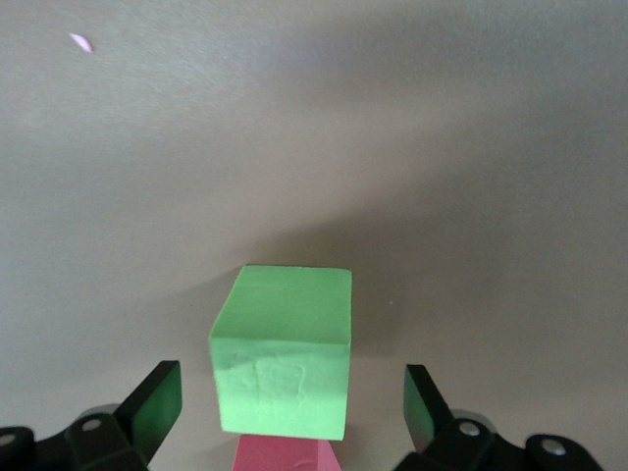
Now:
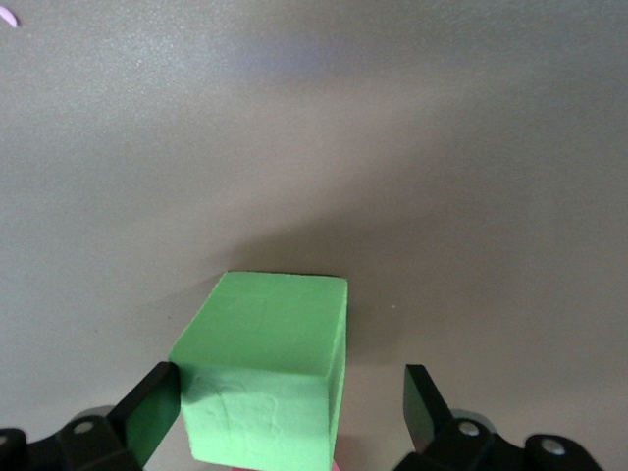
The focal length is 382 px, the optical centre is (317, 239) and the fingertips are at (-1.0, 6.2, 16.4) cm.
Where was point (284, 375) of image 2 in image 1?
[313, 345]
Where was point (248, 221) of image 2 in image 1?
[268, 221]
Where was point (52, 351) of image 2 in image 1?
[83, 332]
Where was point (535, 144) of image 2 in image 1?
[517, 165]
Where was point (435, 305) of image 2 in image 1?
[429, 303]
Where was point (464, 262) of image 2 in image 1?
[455, 265]
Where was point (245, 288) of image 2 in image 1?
[265, 279]
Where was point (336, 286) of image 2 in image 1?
[343, 275]
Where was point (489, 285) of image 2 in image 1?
[477, 286]
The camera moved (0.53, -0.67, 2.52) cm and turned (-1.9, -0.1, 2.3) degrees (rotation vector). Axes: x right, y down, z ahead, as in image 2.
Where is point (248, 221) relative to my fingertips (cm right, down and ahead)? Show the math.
Same point in image 1: (268, 221)
Lens distortion: small
Corrected for the turn = (268, 221) rotated by (1.9, 0.1, -2.3) degrees = (268, 210)
Disparity in x = 268 − 248 = 20 px
Pixels from centre = 268 − 317 = -49 px
Depth = (focal length × move right − pixels from centre × move ahead) ÷ disparity = (382 × 0.53 − (-49) × 2.52) ÷ 20 = (202.46 − (-123.48)) ÷ 20 = 325.94 ÷ 20 = 16.3 cm
Right of the camera = (x − centre x) × depth ÷ focal length = (248 − 317) × 16.3 ÷ 382 = -2.9 cm
Down from the camera = (y − centre y) × depth ÷ focal length = (221 − 239) × 16.3 ÷ 382 = -0.8 cm
From the fingertips = (right, down, depth) − fingertips = (-2.9, -0.8, 16.3) − (-1.0, 6.2, 16.4) = (-1.9, -7.0, -0.1) cm
Between the fingers? no
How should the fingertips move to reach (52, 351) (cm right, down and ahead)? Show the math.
Same point in image 1: (83, 332)
Lens distortion: small
Corrected for the turn = (83, 332) rotated by (1.9, 0.1, -2.3) degrees = (89, 328)
Disparity in x = 89 − 52 = 37 px
Pixels from centre = 89 − 317 = -228 px
Depth = (focal length × move right − pixels from centre × move ahead) ÷ disparity = (382 × 0.53 − (-228) × 2.52) ÷ 37 = (202.46 − (-574.56)) ÷ 37 = 777.02 ÷ 37 = 21.0 cm
Right of the camera = (x − centre x) × depth ÷ focal length = (52 − 317) × 21.0 ÷ 382 = -14.6 cm
Down from the camera = (y − centre y) × depth ÷ focal length = (351 − 239) × 21.0 ÷ 382 = 6.2 cm
From the fingertips = (right, down, depth) − fingertips = (-14.6, 6.2, 21.0) − (-1.0, 6.2, 16.4) = (-13.6, 0.0, 4.6) cm
Between the fingers? no
